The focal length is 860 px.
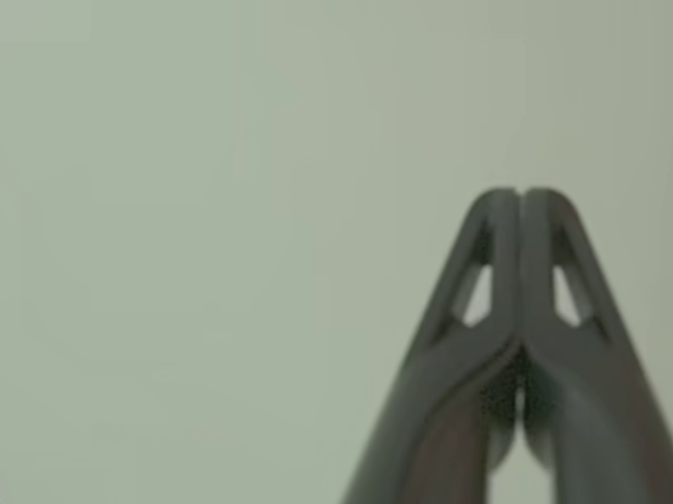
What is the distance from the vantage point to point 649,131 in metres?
0.747

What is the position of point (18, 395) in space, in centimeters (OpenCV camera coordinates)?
(-38.2, 17.2, 118.0)

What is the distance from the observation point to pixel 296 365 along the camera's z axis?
104.7cm

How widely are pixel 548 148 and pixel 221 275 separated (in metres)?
0.386

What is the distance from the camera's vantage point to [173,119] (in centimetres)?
85.1

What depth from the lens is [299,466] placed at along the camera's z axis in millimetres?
1174

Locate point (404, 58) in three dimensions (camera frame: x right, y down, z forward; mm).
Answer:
(59, -173, 756)

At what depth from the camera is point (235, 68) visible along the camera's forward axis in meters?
0.800

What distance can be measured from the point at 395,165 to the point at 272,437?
45.9 cm

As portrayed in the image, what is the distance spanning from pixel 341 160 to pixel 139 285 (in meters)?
0.296

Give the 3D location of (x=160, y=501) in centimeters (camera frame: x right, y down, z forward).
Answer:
(-23.0, 33.6, 127.8)

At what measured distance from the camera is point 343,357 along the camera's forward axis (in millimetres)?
1021

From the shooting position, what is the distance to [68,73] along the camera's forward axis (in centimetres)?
84.0

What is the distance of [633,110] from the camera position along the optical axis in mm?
739

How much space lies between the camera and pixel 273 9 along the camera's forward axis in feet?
2.473
